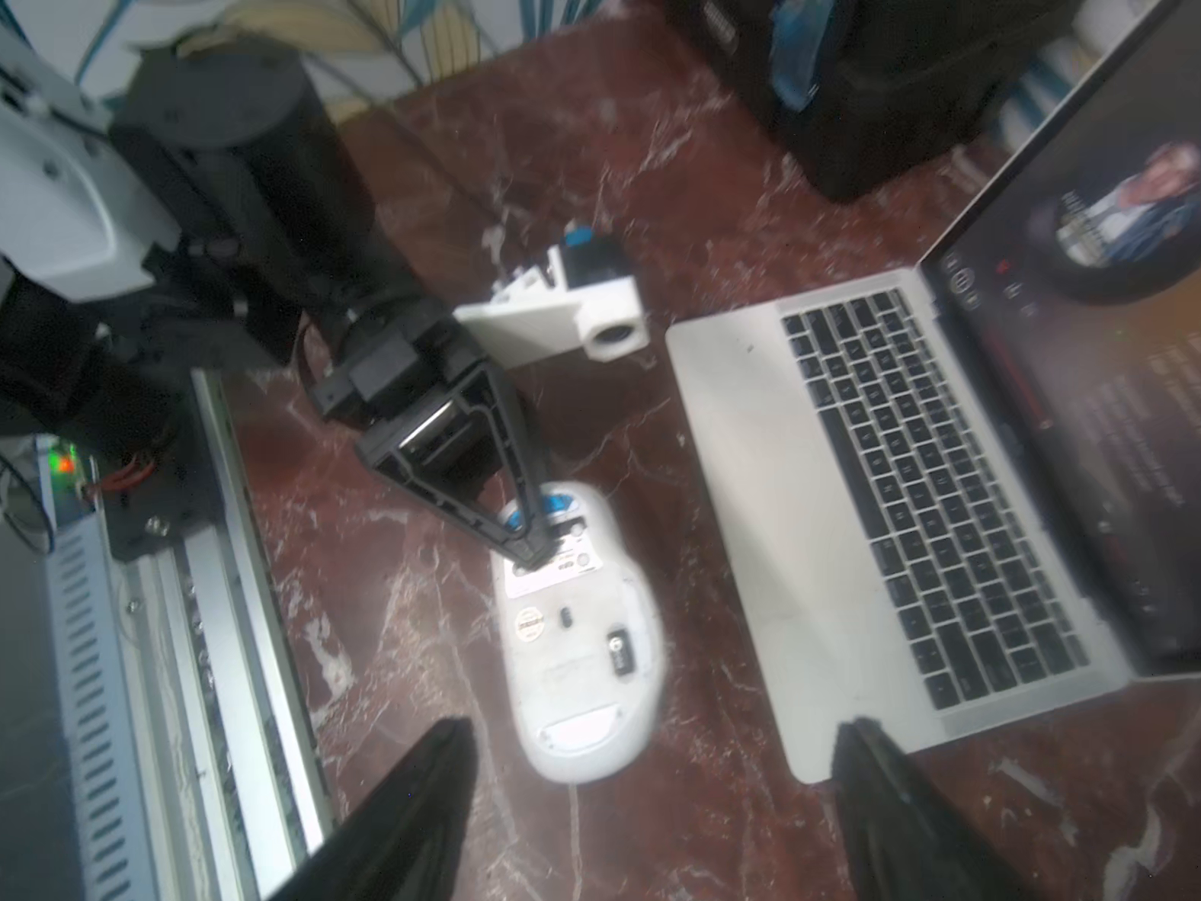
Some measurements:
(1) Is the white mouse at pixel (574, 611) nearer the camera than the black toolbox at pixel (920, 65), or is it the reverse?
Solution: white mouse
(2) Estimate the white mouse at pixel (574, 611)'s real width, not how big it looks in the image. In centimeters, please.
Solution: 6.4
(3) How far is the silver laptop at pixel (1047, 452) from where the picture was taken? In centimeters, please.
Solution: 34.3
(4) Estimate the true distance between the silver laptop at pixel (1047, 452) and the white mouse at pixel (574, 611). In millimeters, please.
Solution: 332
